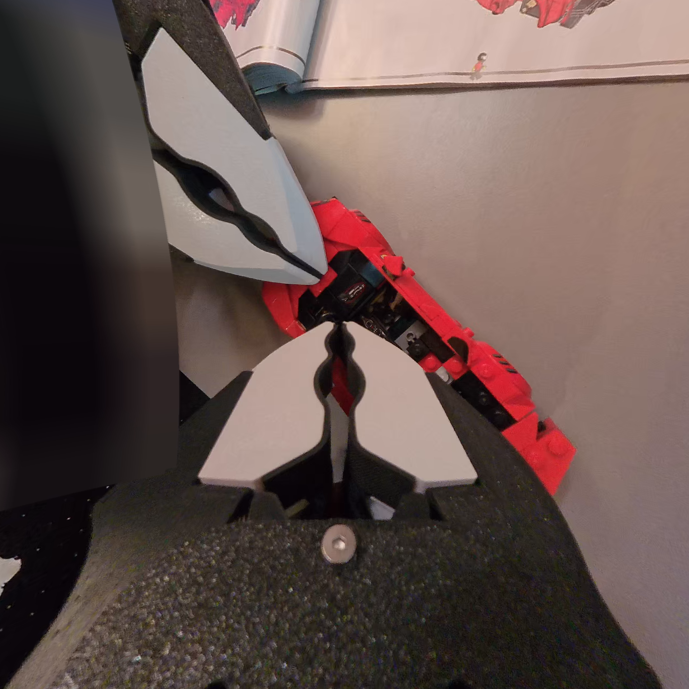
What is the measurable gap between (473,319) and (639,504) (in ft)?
0.313

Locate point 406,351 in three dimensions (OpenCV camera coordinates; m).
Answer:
(0.029, 0.003, 0.136)

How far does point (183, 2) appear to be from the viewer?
0.287 feet

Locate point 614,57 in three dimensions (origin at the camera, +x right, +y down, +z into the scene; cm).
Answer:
(10.4, -11.1, 11.2)

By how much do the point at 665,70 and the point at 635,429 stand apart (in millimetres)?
134

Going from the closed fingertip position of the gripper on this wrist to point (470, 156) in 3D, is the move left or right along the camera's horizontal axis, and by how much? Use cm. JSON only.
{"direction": "right", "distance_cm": 6.1}

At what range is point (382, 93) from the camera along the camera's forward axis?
0.153 m

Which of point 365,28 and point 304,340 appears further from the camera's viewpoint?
point 365,28

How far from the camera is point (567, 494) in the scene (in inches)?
4.87

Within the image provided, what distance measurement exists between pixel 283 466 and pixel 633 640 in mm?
165

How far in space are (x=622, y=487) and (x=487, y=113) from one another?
6.69 inches

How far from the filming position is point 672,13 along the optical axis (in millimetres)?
105

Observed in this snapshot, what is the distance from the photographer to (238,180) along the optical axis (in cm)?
11.0

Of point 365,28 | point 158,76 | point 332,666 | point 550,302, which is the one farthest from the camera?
point 365,28

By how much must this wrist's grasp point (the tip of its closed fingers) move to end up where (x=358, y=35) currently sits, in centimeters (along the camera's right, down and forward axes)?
(0.9, -15.7, 1.1)

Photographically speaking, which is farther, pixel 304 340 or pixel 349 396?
pixel 349 396

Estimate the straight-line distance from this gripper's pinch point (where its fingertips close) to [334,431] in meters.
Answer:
0.067

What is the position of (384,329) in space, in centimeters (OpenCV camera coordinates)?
(2.0, -0.7, 14.2)

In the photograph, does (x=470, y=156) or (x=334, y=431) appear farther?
(x=334, y=431)

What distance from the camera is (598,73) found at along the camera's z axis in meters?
0.114

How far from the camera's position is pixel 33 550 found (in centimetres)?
14.6

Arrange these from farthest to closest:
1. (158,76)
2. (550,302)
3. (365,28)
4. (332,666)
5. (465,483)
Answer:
1. (365,28)
2. (550,302)
3. (158,76)
4. (465,483)
5. (332,666)

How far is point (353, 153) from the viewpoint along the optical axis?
16.1 centimetres

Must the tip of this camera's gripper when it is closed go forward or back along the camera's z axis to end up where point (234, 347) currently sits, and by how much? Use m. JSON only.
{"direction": "forward", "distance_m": 0.062}

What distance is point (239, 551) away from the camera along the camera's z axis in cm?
4.9

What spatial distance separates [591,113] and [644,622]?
0.202 metres

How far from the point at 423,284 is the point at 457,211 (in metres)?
0.037
